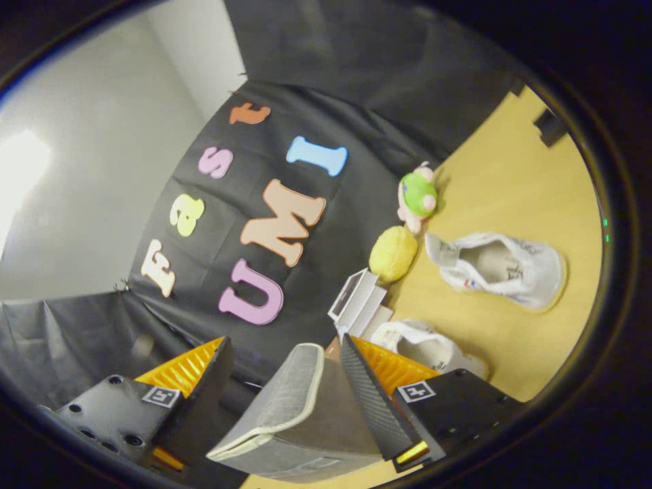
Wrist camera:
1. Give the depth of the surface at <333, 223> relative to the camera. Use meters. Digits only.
1.019
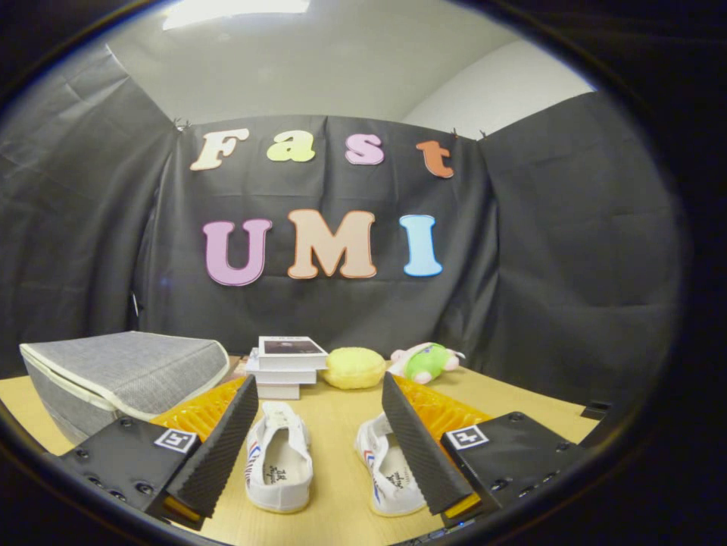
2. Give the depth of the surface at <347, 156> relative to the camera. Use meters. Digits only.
1.045
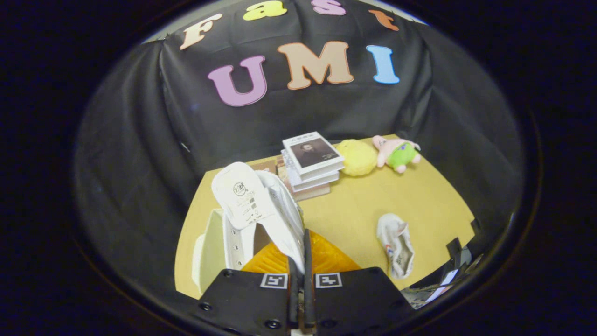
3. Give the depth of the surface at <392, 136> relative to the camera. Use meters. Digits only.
0.840
